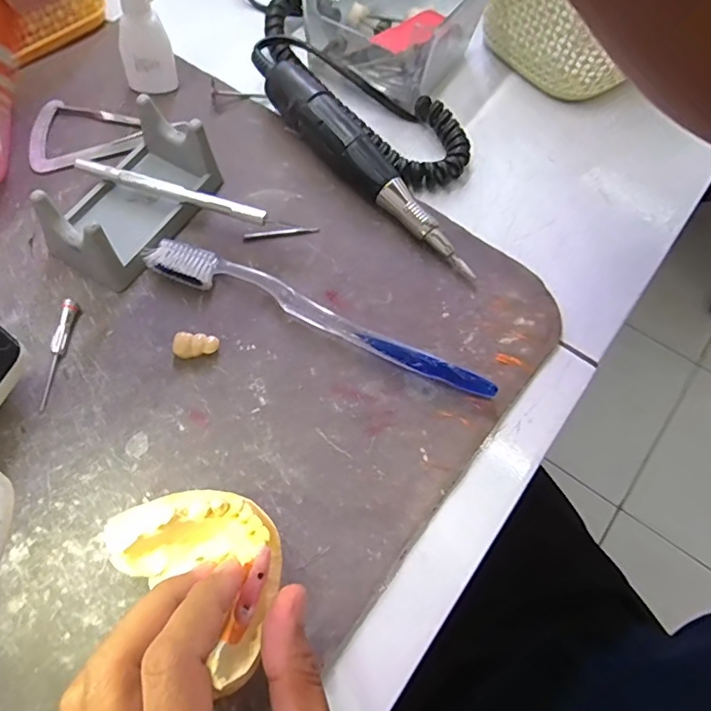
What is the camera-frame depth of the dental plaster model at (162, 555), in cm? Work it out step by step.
Edge pixels: (119, 512), (250, 678)
Actual size across the view: about 8.0 cm
Size in the image = sqrt((250 - 119)^2 + (678 - 512)^2) = 211 px
Focal length: about 520 px
Depth = focal length * actual size / size in the image = 520 * 8.0 / 211 = 19.7 cm
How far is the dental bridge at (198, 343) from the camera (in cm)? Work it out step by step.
Edge pixels: (172, 344), (219, 349)
Actual size across the view: about 2.4 cm
Size in the image = sqrt((219 - 172)^2 + (349 - 344)^2) = 47 px
Depth = focal length * actual size / size in the image = 520 * 2.4 / 47 = 26.6 cm
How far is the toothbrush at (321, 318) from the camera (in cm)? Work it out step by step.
Edge pixels: (152, 251), (495, 384)
Actual size across the view: about 19.1 cm
Size in the image = sqrt((495 - 152)^2 + (384 - 251)^2) = 368 px
Depth = focal length * actual size / size in the image = 520 * 19.1 / 368 = 27.0 cm
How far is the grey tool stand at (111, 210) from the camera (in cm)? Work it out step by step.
Edge pixels: (199, 120), (59, 259)
Actual size across the view: about 10.9 cm
Size in the image = sqrt((199 - 59)^2 + (259 - 120)^2) = 197 px
Depth = focal length * actual size / size in the image = 520 * 10.9 / 197 = 28.8 cm
